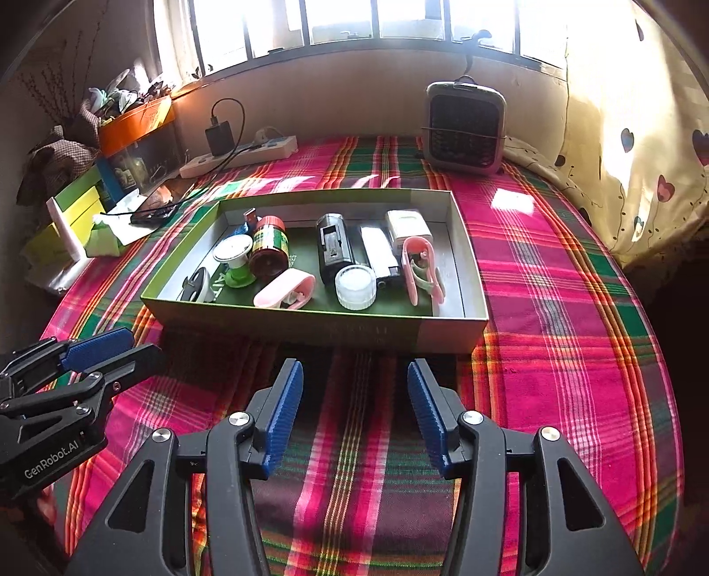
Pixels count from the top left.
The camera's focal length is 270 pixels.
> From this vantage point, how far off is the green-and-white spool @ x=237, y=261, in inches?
It's roughly 7.8 in from the lens.
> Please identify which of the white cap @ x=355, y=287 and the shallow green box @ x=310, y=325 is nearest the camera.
It's the shallow green box.
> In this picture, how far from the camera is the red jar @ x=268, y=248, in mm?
Roughly 195 mm from the viewpoint.
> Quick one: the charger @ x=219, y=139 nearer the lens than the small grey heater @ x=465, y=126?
no
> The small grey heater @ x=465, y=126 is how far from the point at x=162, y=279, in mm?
Close to 389 mm.
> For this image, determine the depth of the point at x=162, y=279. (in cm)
The depth is 19.0 cm.
